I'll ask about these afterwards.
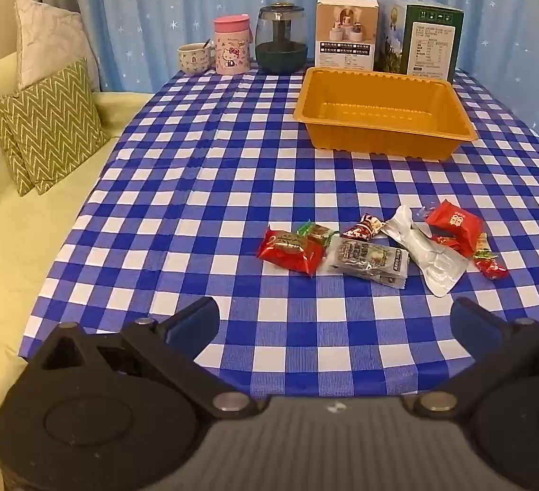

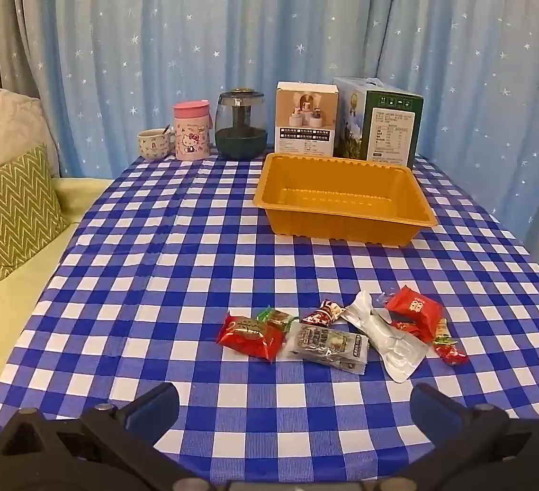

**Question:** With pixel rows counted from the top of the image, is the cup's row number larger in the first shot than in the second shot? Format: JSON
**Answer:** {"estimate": "no"}

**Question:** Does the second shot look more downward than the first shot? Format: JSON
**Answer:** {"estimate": "no"}

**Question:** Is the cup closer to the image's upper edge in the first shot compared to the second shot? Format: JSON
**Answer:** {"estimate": "yes"}

